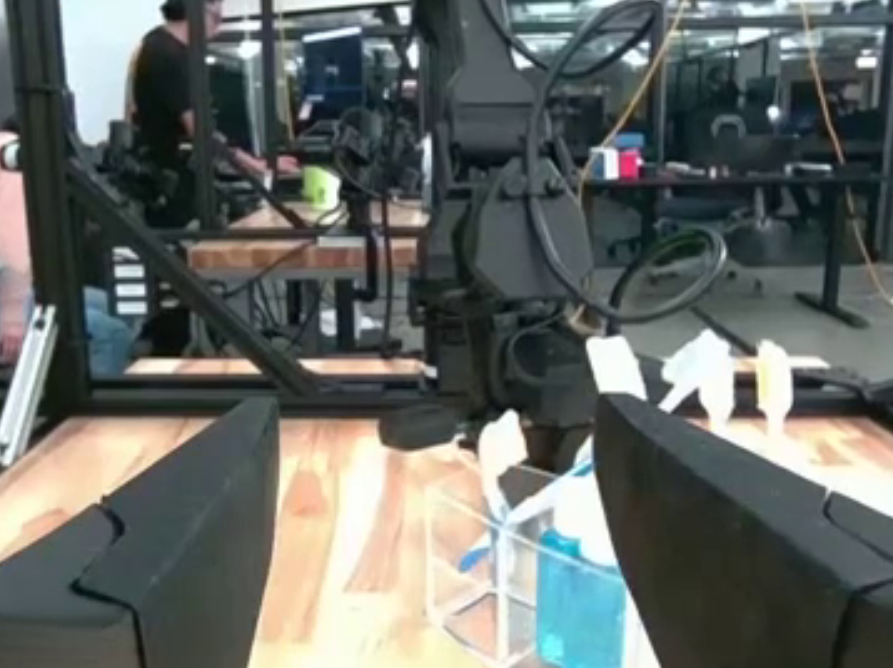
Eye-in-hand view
<question>How far sideways must you move the gripper to be aligned with the blue bottle @ column 594, row 616?
1) 3.5 inches to the left 2) 3.5 inches to the right</question>
<answer>2</answer>
<question>After a 3 inches push forward along its pointing axis, is the end effector still shy of the blue bottle @ column 594, row 616?
1) Yes 2) No</question>
<answer>1</answer>
<question>For the gripper to line up with the blue bottle @ column 594, row 616, what vertical move in the gripper's frame is needed?
1) 8.3 inches up 2) 8.3 inches down</question>
<answer>2</answer>
